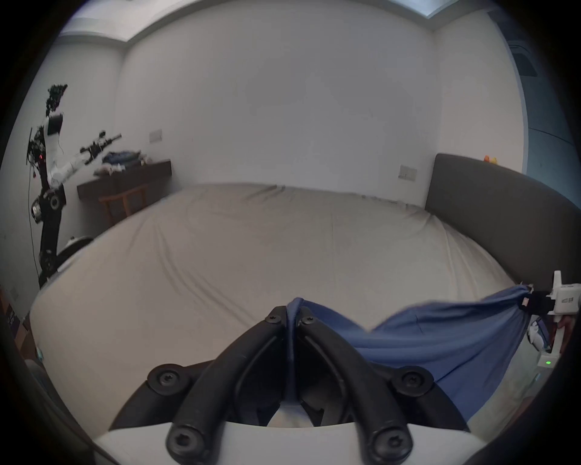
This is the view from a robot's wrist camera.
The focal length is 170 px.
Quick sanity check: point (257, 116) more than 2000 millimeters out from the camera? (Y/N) N
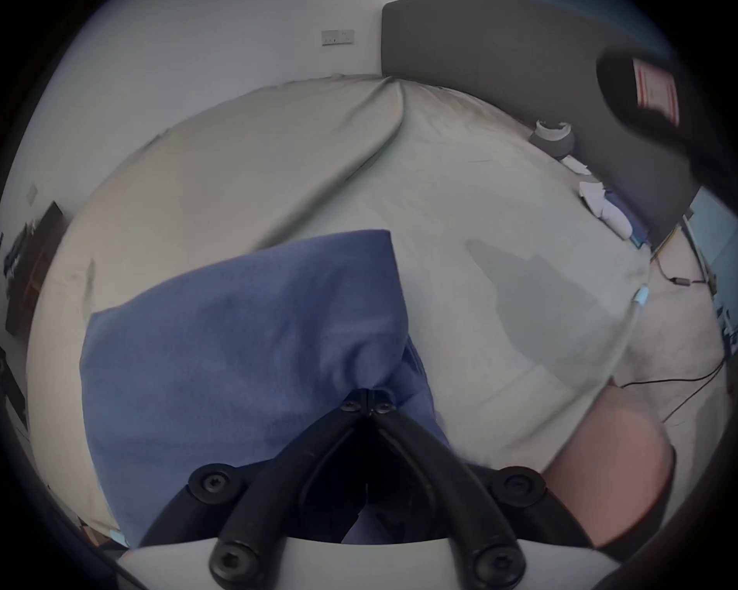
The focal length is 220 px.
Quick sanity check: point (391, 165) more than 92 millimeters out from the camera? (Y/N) Y
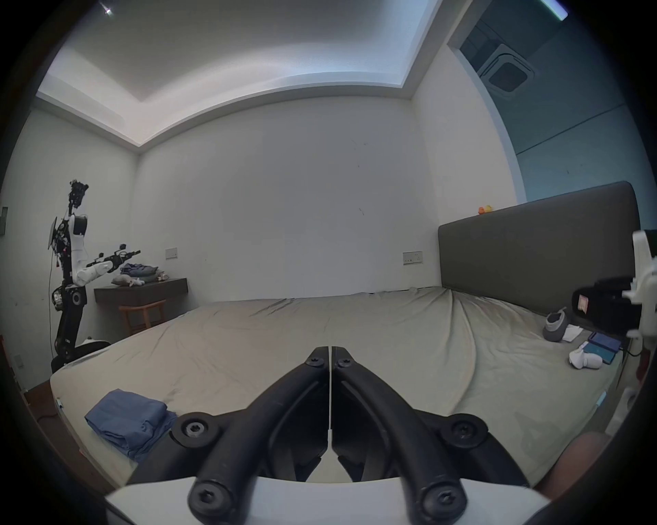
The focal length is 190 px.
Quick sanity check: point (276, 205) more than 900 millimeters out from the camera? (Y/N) Y
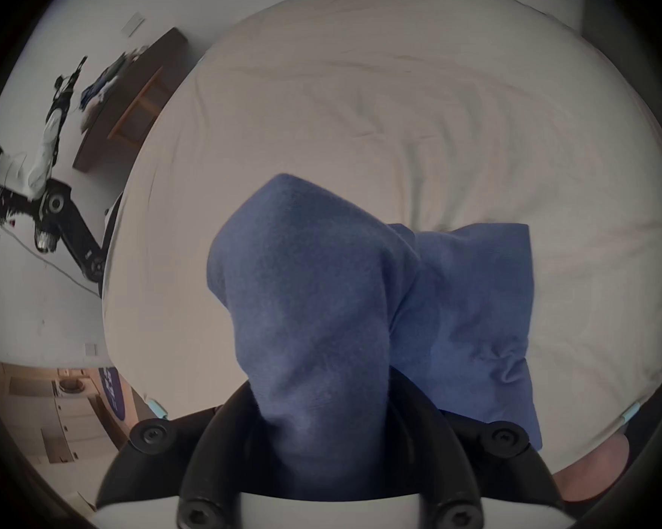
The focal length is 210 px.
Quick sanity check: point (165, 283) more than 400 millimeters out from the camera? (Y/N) N
